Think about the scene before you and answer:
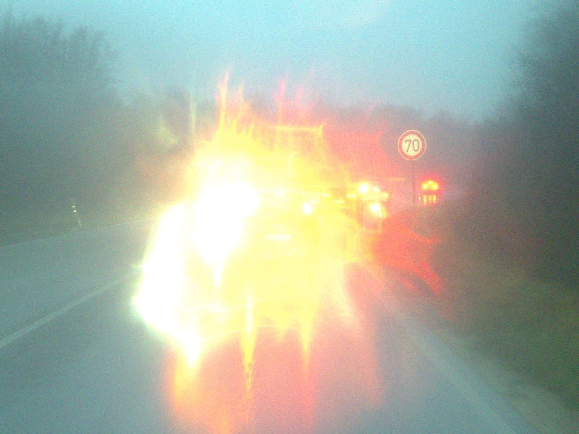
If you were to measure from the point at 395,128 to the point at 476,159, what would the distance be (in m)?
2.13

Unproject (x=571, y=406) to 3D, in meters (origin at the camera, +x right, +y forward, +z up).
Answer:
(2.02, 9.92, -1.35)

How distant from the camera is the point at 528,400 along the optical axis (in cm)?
1014

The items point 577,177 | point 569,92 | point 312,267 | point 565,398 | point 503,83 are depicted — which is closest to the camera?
point 565,398

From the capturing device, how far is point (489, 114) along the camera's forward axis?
3390cm

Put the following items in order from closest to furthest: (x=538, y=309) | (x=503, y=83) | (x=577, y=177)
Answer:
(x=538, y=309) → (x=577, y=177) → (x=503, y=83)

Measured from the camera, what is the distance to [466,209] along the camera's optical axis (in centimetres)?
3394

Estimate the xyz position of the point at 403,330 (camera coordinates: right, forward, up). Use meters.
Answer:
(2.83, 34.30, -2.80)

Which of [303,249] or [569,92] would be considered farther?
[569,92]

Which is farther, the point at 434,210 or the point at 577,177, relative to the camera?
the point at 434,210

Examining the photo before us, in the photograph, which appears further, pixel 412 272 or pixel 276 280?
pixel 412 272

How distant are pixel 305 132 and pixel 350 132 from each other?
3.66 ft

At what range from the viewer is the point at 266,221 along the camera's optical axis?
26.2 m

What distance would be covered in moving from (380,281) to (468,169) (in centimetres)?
350

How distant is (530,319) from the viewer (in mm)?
15175

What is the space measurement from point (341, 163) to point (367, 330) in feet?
13.6

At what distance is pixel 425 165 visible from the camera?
34.1 meters

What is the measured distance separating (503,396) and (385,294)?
23786 mm

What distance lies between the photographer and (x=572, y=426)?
9.26 m

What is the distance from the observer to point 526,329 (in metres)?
14.6

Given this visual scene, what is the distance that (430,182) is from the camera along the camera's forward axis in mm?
34107

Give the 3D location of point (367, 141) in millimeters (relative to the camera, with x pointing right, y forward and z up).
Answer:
(1948, 34375, 1872)

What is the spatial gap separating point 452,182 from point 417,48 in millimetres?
3416
